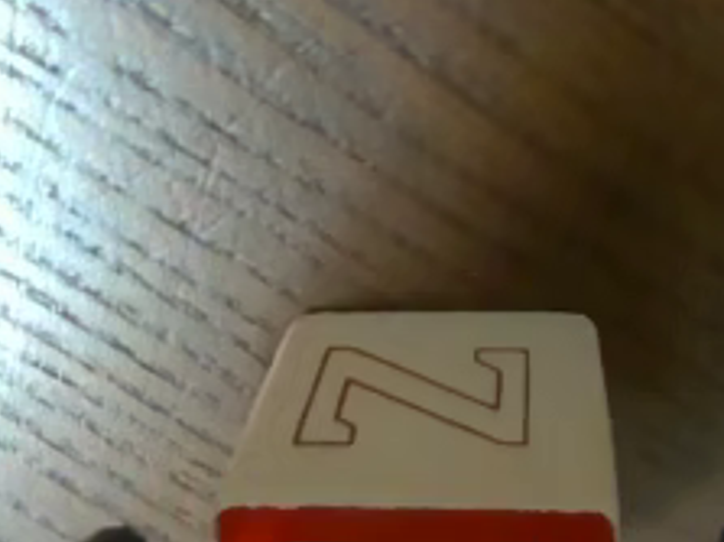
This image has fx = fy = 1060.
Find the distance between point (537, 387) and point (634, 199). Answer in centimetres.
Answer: The distance from point (537, 387) to point (634, 199) is 2.0 cm.
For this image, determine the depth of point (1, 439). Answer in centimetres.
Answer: The camera is separated from point (1, 439) by 11.7 cm.
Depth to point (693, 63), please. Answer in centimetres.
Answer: Measured from the camera, point (693, 63) is 8.9 cm away.
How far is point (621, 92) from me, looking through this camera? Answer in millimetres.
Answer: Looking through the camera, point (621, 92) is about 91 mm away.
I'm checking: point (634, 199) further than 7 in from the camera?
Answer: No.
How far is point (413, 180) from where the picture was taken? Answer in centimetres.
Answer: In this image, the depth of point (413, 180) is roughly 9.7 cm.
